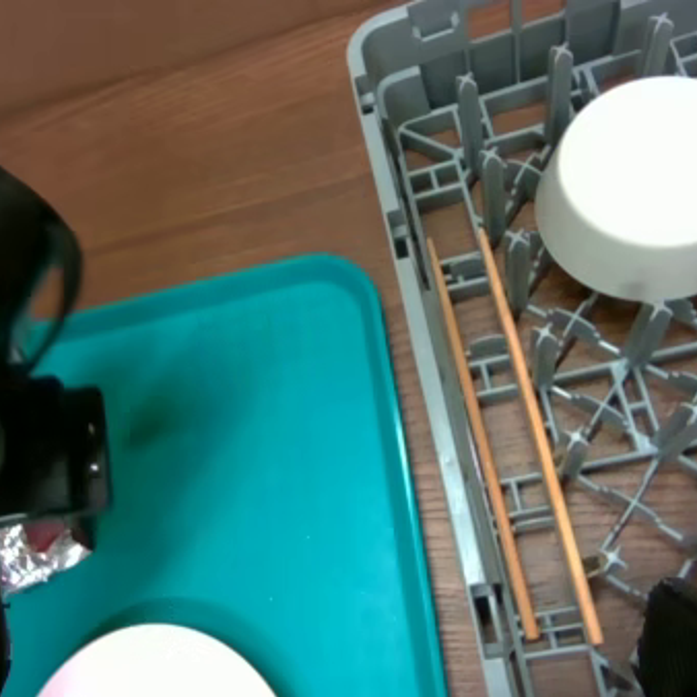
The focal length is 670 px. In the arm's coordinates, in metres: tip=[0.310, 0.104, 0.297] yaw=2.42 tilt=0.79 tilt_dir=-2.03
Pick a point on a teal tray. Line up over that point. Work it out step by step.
Teal tray: at (260, 549)
Going straight down, the gripper lands at: (461, 599)
Error right in the image ~ -0.121 m
Error up in the image ~ 0.029 m
Image right, in the arm's axes = (cos(yaw), sin(yaw)) = (cos(2.42), sin(2.42)) = (-0.751, 0.661)
Image up, in the arm's axes = (-sin(yaw), cos(yaw)) = (-0.661, -0.751)
Move = error right * image right + error up * image up = -0.121 * (-0.751, 0.661) + 0.029 * (-0.661, -0.751) = (0.072, -0.102) m
Goal = tip + move = (0.310, 0.104) + (0.072, -0.102) = (0.382, 0.002) m
Length of the move = sqrt(0.072**2 + (-0.102)**2) = 0.125 m
Already lined up (within 0.02 m)? 0.125 >= 0.02, so no
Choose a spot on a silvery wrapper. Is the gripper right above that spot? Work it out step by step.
Silvery wrapper: at (27, 566)
Going straight down, the gripper lands at: (461, 599)
Error right in the image ~ -0.279 m
Error up in the image ~ 0.019 m
Image right, in the arm's axes = (cos(yaw), sin(yaw)) = (cos(2.42), sin(2.42)) = (-0.751, 0.661)
Image up, in the arm's axes = (-sin(yaw), cos(yaw)) = (-0.661, -0.751)
Move = error right * image right + error up * image up = -0.279 * (-0.751, 0.661) + 0.019 * (-0.661, -0.751) = (0.197, -0.199) m
Goal = tip + move = (0.310, 0.104) + (0.197, -0.199) = (0.507, -0.095) m
Length of the move = sqrt(0.197**2 + (-0.199)**2) = 0.280 m
Lined up (within 0.02 m)? 0.280 >= 0.02, so no
